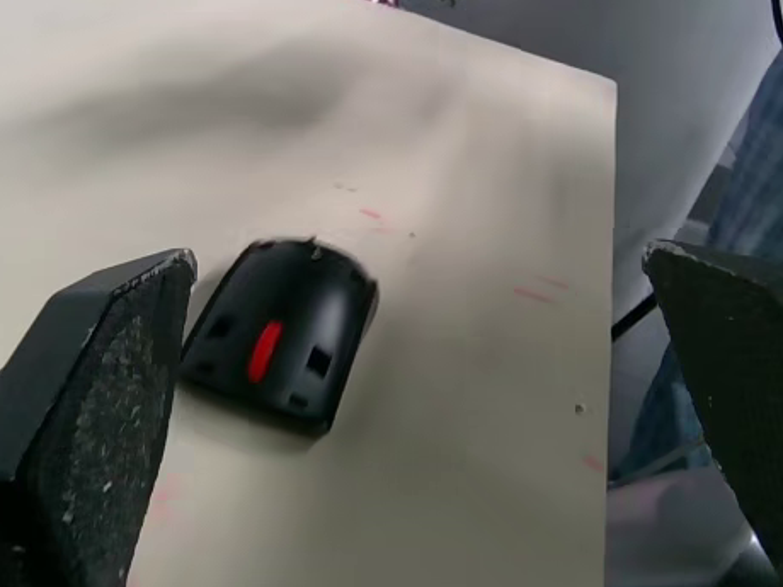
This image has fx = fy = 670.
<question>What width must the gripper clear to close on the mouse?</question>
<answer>5.9 centimeters</answer>
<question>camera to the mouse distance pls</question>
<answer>23.1 centimeters</answer>
